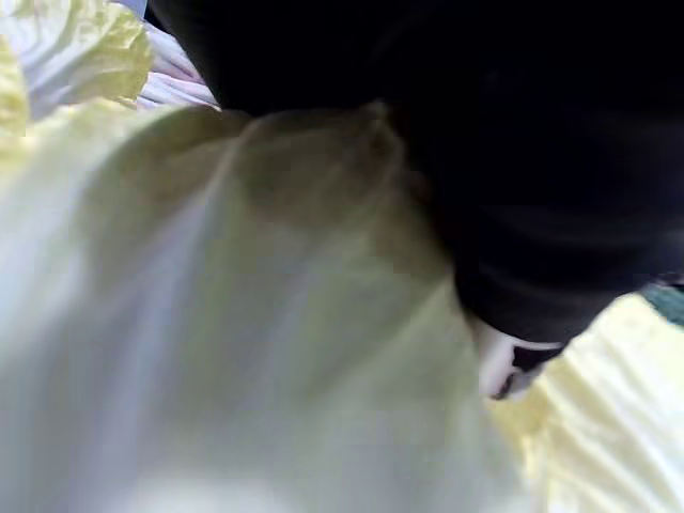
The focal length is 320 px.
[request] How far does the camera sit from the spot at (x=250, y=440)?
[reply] It's about 3.1 inches away.
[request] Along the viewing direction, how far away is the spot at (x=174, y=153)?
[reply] 4.5 inches.
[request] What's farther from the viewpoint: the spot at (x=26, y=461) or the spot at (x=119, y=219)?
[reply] The spot at (x=119, y=219), I'd say.
